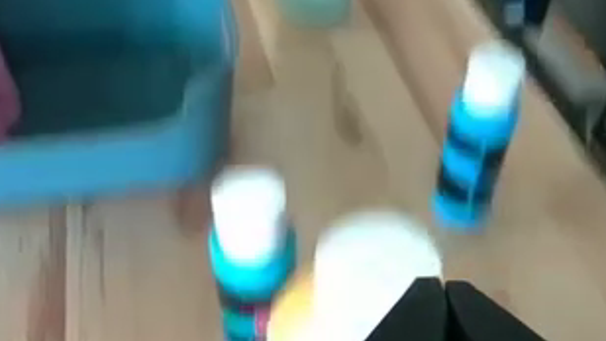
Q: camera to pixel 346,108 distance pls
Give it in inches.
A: 16.9
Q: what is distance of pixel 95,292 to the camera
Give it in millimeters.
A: 324
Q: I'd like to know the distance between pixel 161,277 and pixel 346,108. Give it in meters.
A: 0.171
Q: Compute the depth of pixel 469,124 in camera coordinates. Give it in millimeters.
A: 309
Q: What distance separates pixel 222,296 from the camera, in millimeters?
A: 262
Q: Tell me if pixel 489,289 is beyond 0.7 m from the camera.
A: no
